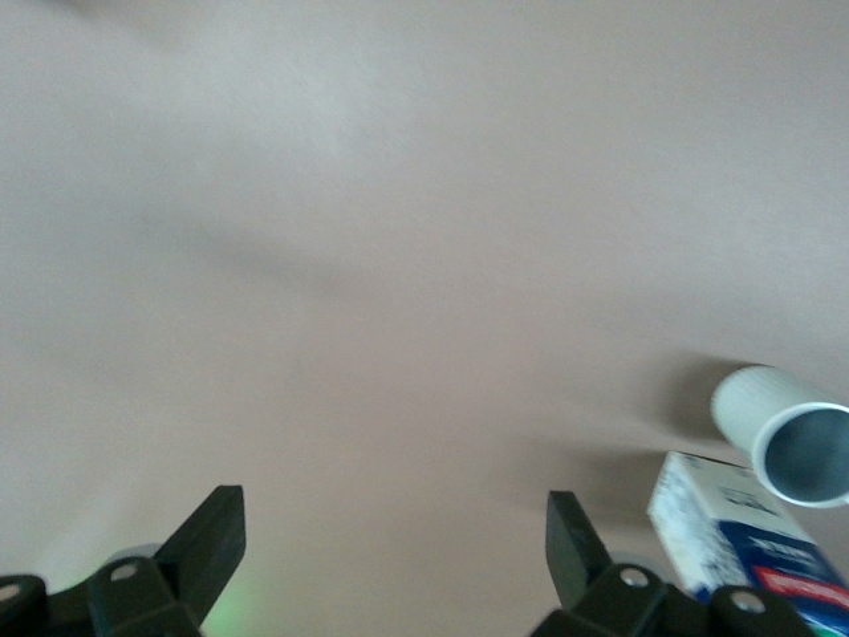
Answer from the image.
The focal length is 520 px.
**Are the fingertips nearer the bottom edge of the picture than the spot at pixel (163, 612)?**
no

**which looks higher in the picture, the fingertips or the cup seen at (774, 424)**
the cup seen at (774, 424)

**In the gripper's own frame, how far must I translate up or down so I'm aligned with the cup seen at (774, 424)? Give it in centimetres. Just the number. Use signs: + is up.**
-2.9

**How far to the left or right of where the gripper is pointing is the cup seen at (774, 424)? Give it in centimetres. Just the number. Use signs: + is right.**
26.3

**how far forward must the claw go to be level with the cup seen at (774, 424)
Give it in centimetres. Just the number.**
20.8

